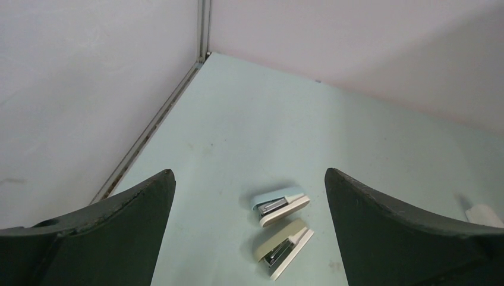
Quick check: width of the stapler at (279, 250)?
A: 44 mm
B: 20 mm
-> A
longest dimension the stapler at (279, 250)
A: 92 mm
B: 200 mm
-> A
